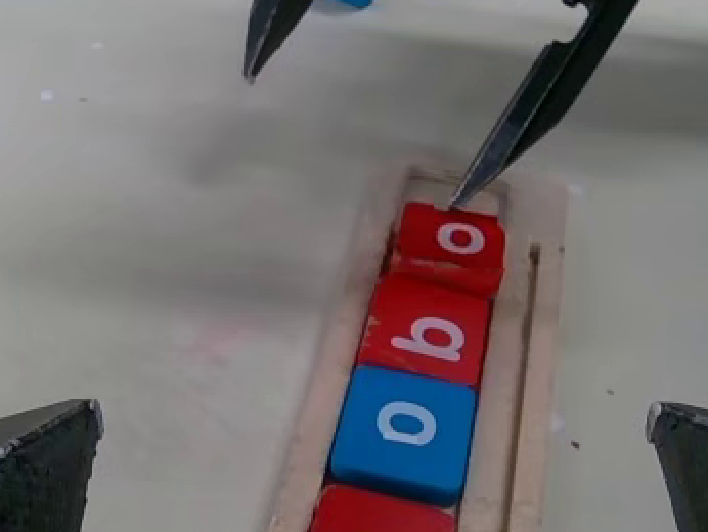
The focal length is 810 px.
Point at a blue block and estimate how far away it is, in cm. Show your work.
Pixel: (406, 426)
Edges: (341, 420), (468, 450)
Apparent span = sqrt((468 - 341)**2 + (450 - 420)**2) = 130 px
True span ~ 2.9 cm
Distance from the camera = focal length * true span / apparent span = 810 * 2.9 / 130 = 18.1 cm
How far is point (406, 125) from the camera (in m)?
0.261
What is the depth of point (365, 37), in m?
0.291
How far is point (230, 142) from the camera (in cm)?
24.9
